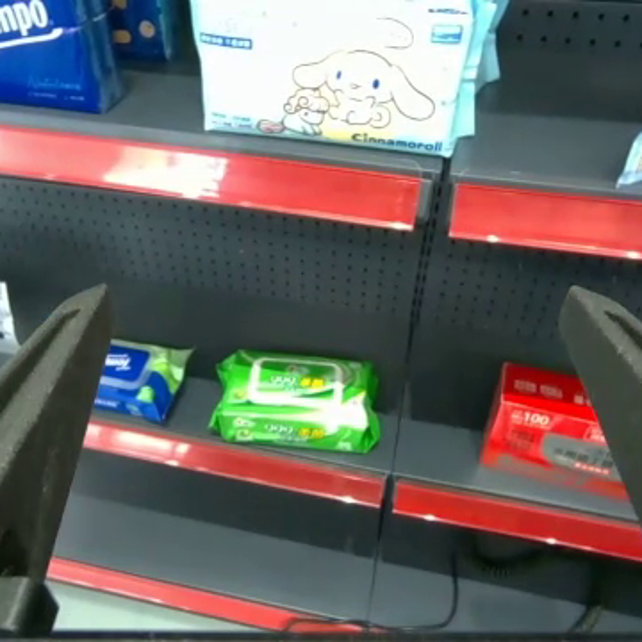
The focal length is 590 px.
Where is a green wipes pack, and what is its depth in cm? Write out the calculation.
Location: (295, 402)
Opposite edges: (224, 394), (370, 408)
Apparent span = sqrt((370 - 224)**2 + (408 - 394)**2) = 147 px
True span ~ 17.5 cm
Distance = focal length * true span / apparent span = 590 * 17.5 / 147 = 70.2 cm
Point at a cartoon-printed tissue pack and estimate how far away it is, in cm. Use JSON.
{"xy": [327, 70], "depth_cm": 43.2}
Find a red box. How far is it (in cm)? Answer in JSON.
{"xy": [544, 443], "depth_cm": 67.5}
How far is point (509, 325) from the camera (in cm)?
72.7
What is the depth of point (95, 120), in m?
0.491
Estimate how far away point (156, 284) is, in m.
0.820
